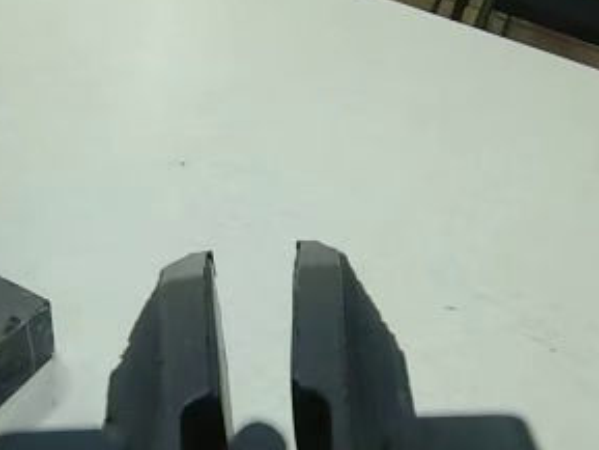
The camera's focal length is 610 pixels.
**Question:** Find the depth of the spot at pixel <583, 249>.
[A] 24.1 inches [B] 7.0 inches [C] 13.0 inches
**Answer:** C

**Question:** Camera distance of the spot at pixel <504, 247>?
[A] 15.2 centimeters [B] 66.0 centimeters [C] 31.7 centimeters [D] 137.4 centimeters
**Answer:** C

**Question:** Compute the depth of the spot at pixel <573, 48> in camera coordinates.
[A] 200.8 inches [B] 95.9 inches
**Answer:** B

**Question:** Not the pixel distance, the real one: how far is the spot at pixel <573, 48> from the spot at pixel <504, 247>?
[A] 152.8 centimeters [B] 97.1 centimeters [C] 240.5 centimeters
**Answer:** C

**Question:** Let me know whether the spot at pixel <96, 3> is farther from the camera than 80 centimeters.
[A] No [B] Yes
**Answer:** A

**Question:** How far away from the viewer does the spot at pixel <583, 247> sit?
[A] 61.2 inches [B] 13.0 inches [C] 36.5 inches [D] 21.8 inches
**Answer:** B

